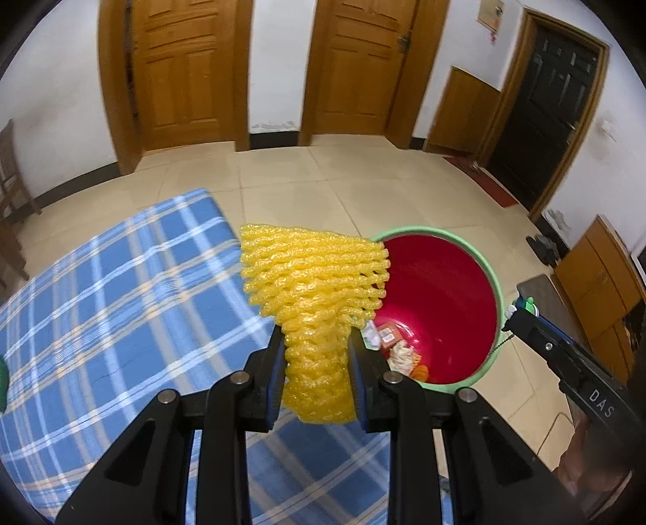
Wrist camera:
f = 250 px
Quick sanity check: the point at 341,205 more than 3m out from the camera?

No

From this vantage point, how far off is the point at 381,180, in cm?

Roughly 148.0cm

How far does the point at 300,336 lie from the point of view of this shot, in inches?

Roughly 3.7in

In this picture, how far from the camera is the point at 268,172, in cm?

Roughly 137.3cm

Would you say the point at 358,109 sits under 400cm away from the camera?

Yes

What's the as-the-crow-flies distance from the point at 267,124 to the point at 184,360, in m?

Roughly 1.645m

